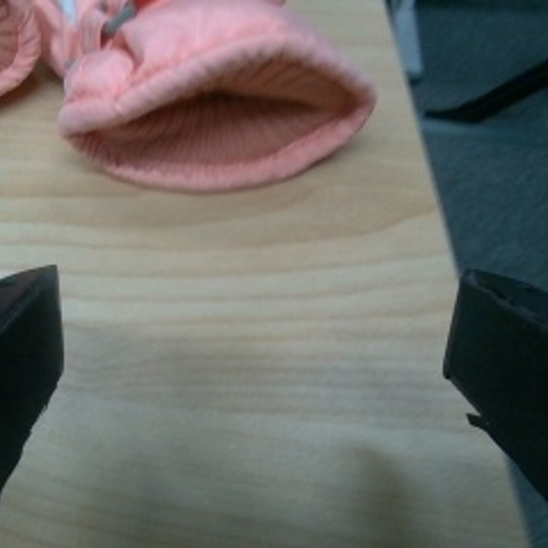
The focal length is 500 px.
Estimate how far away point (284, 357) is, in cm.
13.0
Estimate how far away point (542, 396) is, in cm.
7.1
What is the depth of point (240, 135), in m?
0.168
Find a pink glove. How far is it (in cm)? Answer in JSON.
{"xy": [218, 122], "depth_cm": 16.8}
